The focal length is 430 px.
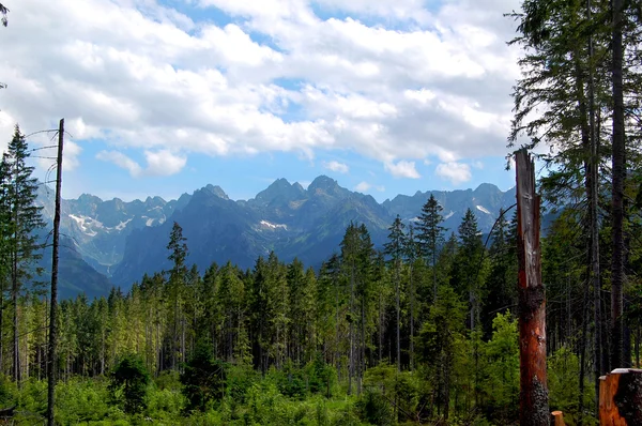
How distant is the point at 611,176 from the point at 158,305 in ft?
210

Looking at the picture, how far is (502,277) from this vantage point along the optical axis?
44281 millimetres

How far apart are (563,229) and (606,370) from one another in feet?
15.1

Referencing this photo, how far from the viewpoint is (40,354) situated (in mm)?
66875

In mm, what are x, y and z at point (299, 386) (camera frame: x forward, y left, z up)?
(35250, 1800, -14272)

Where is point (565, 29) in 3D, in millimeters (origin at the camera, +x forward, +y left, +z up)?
(13242, -7539, 5658)

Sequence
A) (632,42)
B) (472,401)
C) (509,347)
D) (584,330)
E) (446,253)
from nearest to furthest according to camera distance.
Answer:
(632,42) → (584,330) → (509,347) → (472,401) → (446,253)

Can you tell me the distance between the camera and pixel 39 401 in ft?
72.6

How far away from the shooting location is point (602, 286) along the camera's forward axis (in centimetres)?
1569

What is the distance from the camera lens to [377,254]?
48.6 m

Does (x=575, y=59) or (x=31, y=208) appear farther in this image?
(x=31, y=208)

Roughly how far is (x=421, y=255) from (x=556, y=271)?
45.2ft

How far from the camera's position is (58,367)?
61.5m

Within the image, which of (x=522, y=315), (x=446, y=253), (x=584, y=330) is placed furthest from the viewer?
(x=446, y=253)

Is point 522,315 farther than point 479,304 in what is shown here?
No

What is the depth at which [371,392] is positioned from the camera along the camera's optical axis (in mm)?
20062

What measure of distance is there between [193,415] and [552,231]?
60.9 feet

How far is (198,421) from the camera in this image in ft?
66.0

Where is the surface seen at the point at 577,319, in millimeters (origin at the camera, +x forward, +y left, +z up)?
(41438, -24727, -10273)

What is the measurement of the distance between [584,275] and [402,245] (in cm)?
2902

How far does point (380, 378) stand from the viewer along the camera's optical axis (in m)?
22.1

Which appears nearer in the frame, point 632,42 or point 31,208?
point 632,42

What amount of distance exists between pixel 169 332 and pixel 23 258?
4288 cm
